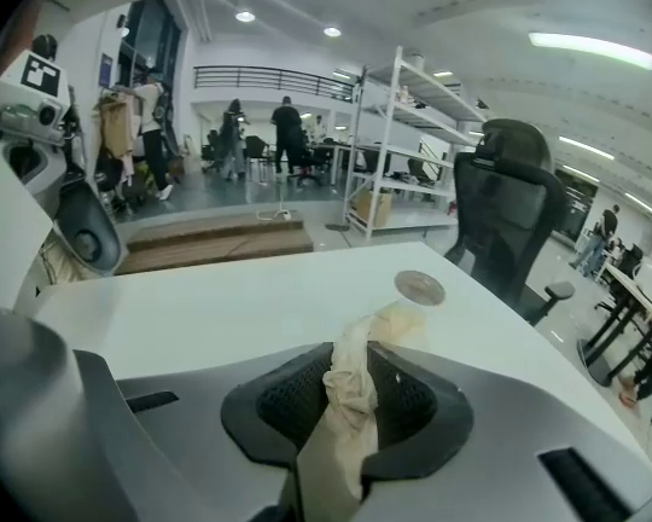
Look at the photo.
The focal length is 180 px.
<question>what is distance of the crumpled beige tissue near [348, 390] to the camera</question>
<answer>Approximately 0.09 meters</answer>
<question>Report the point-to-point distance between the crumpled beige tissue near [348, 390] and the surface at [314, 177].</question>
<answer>Approximately 3.72 meters</answer>
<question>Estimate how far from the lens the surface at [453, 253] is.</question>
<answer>Approximately 0.75 meters</answer>
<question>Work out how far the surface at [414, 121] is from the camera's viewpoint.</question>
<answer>Approximately 1.68 meters</answer>
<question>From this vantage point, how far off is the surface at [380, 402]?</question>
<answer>Approximately 0.08 meters</answer>
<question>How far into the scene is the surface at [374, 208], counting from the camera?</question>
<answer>Approximately 1.85 meters</answer>
